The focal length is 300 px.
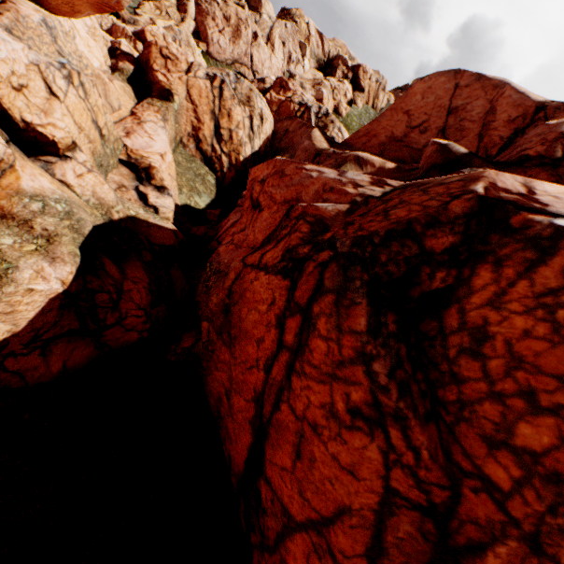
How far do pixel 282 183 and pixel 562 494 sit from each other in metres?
10.9

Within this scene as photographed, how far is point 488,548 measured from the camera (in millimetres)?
4978

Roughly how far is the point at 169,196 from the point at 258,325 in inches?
489

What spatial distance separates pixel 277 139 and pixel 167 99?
36.0ft

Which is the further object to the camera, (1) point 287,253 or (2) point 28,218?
(2) point 28,218

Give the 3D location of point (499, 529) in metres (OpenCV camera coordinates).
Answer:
(3.54, 4.05, 4.89)

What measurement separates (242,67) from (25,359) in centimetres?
3915

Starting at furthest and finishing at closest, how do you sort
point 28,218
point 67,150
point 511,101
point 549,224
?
point 511,101 > point 67,150 > point 28,218 > point 549,224

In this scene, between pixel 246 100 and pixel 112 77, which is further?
pixel 246 100

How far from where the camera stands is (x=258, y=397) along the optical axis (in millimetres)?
8841

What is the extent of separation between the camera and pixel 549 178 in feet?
50.1

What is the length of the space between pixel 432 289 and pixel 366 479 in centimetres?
430

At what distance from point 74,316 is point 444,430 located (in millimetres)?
11752

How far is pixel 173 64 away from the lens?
2391 cm

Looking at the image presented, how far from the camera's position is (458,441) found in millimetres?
5581

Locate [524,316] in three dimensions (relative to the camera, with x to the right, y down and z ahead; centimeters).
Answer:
(451, 64, 565)

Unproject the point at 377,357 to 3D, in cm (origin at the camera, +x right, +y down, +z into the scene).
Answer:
(203, 161, 639)

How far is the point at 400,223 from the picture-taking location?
24.2ft

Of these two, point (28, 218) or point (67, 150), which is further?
point (67, 150)

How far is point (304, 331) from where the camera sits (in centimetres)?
764

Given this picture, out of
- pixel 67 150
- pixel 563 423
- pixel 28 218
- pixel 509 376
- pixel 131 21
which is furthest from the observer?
pixel 131 21

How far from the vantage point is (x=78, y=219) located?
1170cm

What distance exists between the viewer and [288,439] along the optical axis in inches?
296
